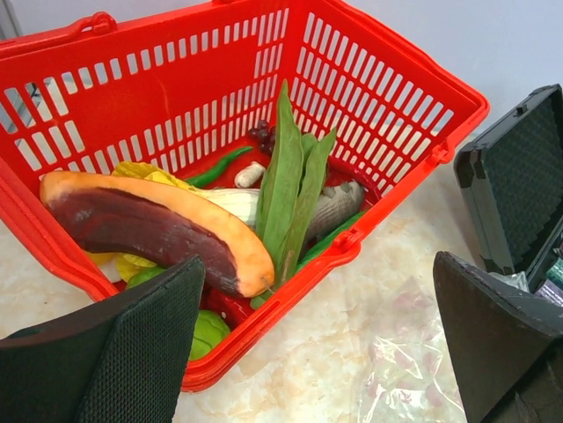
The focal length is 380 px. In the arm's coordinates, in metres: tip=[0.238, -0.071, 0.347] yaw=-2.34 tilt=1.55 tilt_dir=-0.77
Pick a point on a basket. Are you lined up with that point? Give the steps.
Basket: pixel (157, 84)
Going straight down, the gripper lands at: (242, 421)
Offset right in the image ≈ -0.151 m
Offset up in the image ≈ 0.302 m
Image right, in the arm's axes = (cos(yaw), sin(yaw)) = (cos(-2.34), sin(-2.34)) = (-0.696, -0.718)
Image up, in the arm's axes = (-sin(yaw), cos(yaw)) = (0.718, -0.696)
Move = offset right × image right + offset up × image up = -0.151 × (-0.696, -0.718) + 0.302 × (0.718, -0.696) = (0.322, -0.102) m
Goal = tip + move = (0.238, -0.071) + (0.322, -0.102) = (0.560, -0.173) m
Distance to move = √(0.322² + (-0.102)²) = 0.338 m
Lined up (within 0.02 m)? 0.338 ≥ 0.02, so no
